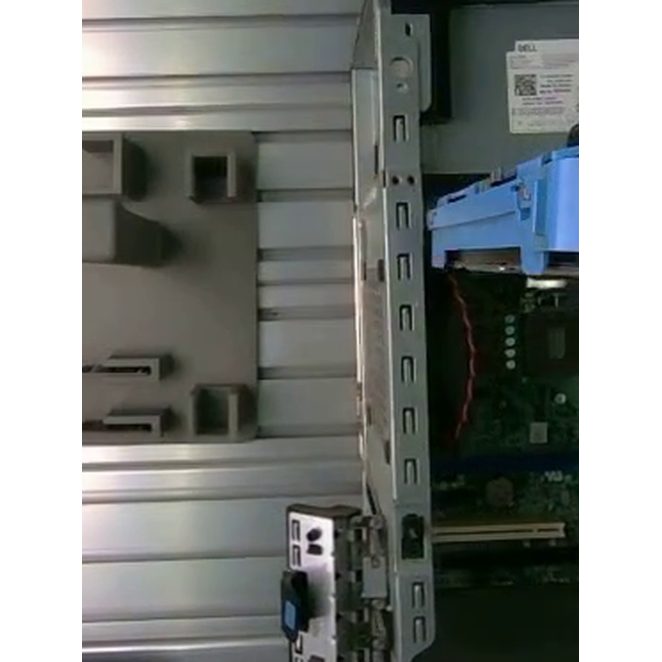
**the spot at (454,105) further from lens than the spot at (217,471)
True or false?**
false

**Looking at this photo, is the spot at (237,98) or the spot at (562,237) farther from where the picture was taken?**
spot at (237,98)

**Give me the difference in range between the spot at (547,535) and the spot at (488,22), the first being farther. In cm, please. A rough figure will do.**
15

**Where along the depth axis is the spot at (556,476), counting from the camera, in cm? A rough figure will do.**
47

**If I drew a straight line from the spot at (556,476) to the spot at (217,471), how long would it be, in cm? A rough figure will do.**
22

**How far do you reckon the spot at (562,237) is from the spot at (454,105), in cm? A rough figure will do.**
21

